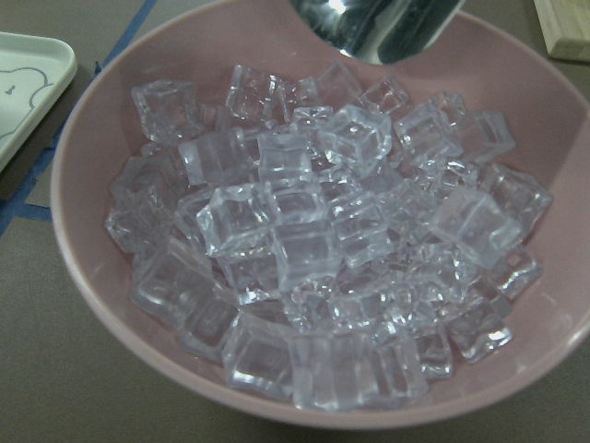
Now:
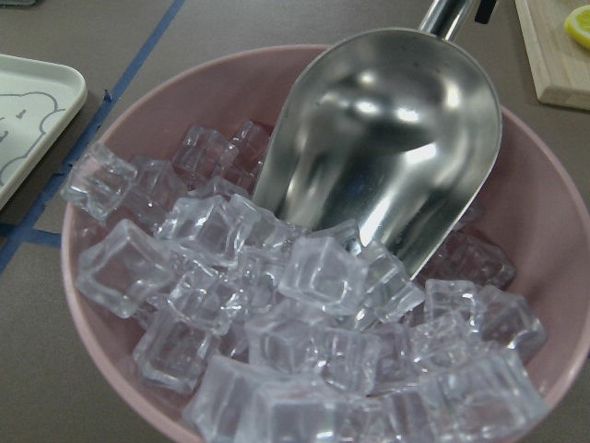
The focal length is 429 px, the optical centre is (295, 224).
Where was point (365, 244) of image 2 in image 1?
moved
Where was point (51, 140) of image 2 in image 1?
[41, 114]
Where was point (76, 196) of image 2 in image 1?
moved
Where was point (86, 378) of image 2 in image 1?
[81, 352]
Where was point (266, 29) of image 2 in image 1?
out of view
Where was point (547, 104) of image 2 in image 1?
[558, 59]
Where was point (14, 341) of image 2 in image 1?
[6, 317]
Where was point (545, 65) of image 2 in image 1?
[555, 18]
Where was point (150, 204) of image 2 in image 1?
moved
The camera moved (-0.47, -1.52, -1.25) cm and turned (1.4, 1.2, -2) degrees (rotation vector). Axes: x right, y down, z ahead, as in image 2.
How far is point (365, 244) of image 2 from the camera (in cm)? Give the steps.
Match in image 1: it moved, so can't triangulate
Estimated depth: about 19.6 cm
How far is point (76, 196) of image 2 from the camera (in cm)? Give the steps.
Match in image 1: it moved, so can't triangulate
Estimated depth: about 16.5 cm
